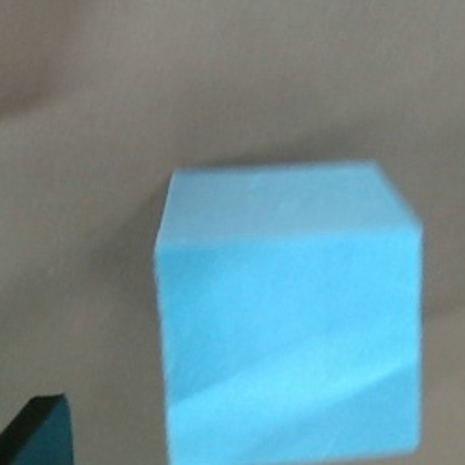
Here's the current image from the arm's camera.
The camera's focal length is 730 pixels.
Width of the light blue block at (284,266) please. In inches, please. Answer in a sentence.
From the image, the width of the light blue block at (284,266) is estimated at 2.3in.

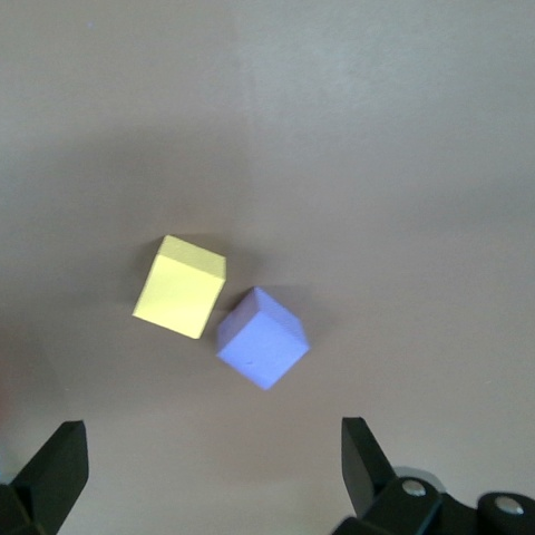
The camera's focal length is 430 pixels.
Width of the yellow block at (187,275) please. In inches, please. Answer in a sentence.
From the image, the width of the yellow block at (187,275) is estimated at 2.3in.

